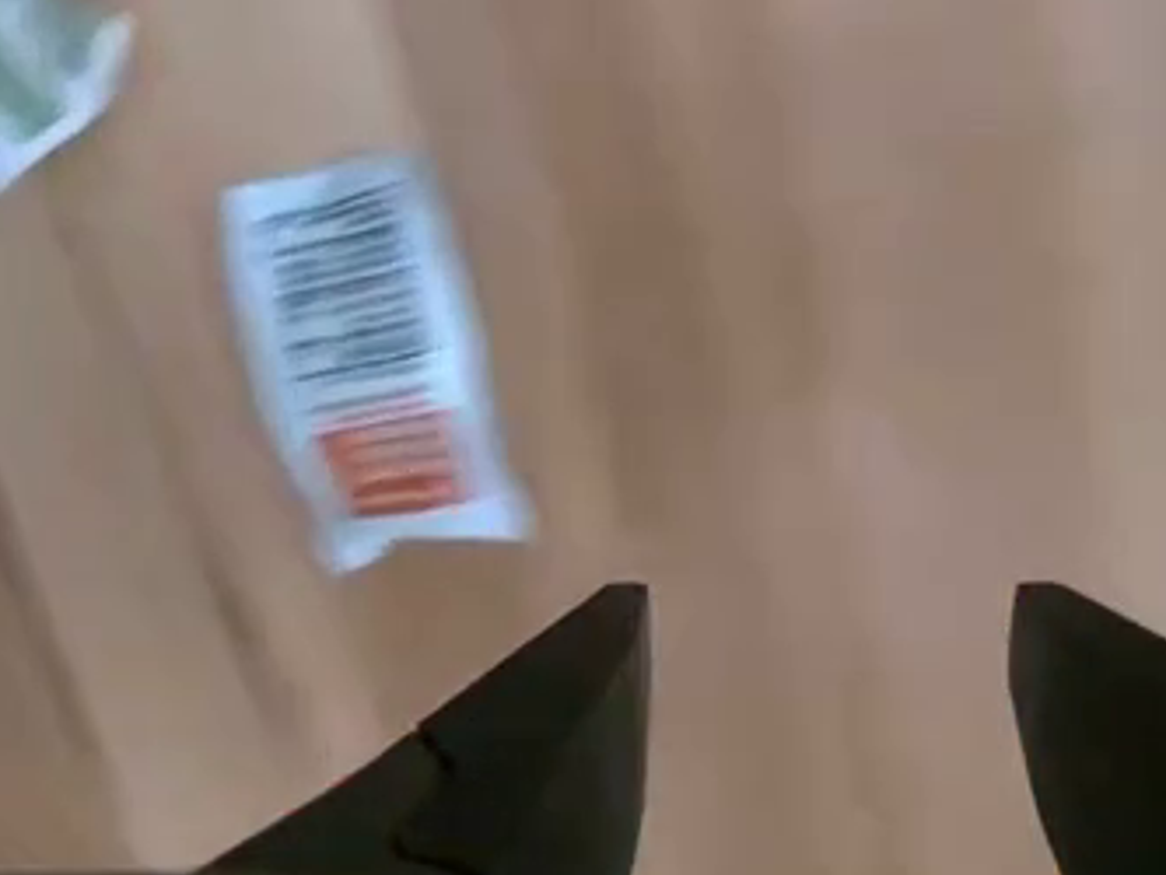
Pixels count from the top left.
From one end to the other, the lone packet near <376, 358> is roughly 6 cm.
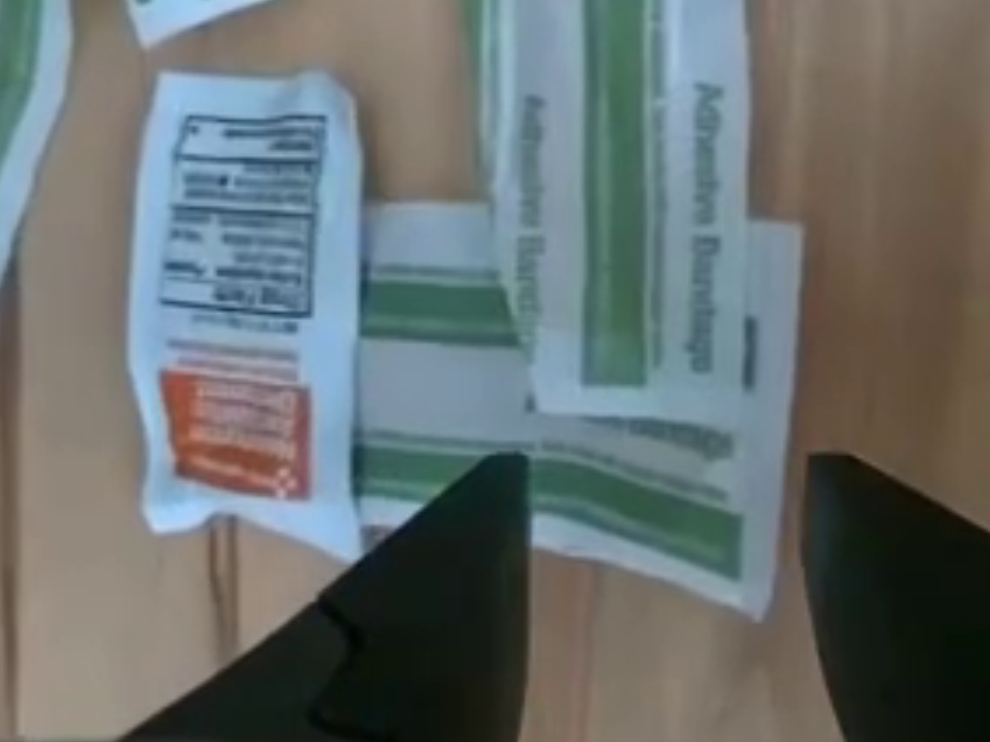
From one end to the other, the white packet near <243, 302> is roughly 6 cm.
